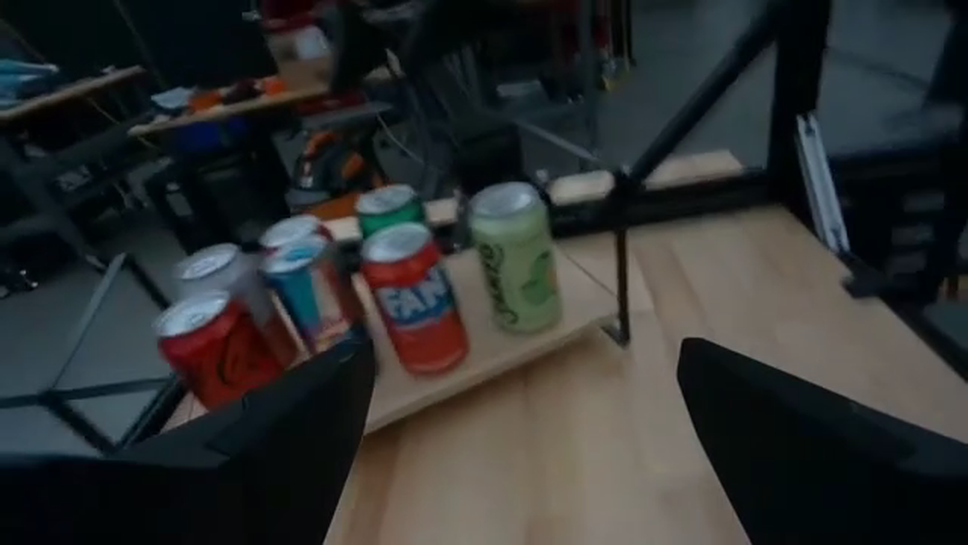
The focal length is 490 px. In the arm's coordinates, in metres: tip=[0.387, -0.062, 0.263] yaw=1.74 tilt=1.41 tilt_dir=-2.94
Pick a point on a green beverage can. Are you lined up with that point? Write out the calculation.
Green beverage can: pixel (508, 212)
Spot straight below the gripper: below the picture
Error right in the picture ≈ -0.008 m
Error up in the picture ≈ 0.274 m
Picture right, in the arm's axes = (cos(yaw), sin(yaw)) = (cos(1.74), sin(1.74)) = (-0.168, 0.986)
Picture up, in the arm's axes = (-sin(yaw), cos(yaw)) = (-0.986, -0.168)
Move = error right * picture right + error up * picture up = -0.008 * (-0.168, 0.986) + 0.274 * (-0.986, -0.168) = (-0.269, -0.054) m
Target = tip + move = (0.387, -0.062) + (-0.269, -0.054) = (0.118, -0.116) m
Length of the move = sqrt((-0.269)^2 + (-0.054)^2) = 0.274 m
Lined up (within 0.02 m)? 0.274 >= 0.02, so no
